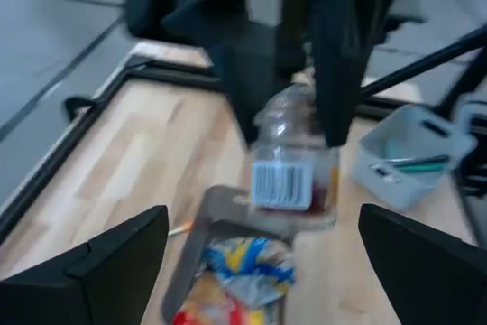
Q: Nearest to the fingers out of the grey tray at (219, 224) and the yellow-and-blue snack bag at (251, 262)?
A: It would be the yellow-and-blue snack bag.
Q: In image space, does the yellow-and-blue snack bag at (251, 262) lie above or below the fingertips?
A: In the image, the yellow-and-blue snack bag at (251, 262) is below the fingertips.
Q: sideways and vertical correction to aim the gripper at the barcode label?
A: 0.7 centimeters to the right and 0.9 centimeters up should do it.
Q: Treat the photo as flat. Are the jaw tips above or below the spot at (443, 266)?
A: In the photo, the jaw tips are above the spot at (443, 266).
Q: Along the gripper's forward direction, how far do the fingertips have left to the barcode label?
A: Looks like 0.9 centimeters.
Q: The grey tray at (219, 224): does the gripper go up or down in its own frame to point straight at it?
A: To aim directly at the grey tray at (219, 224), the end effector must shift, in its own frame, down.
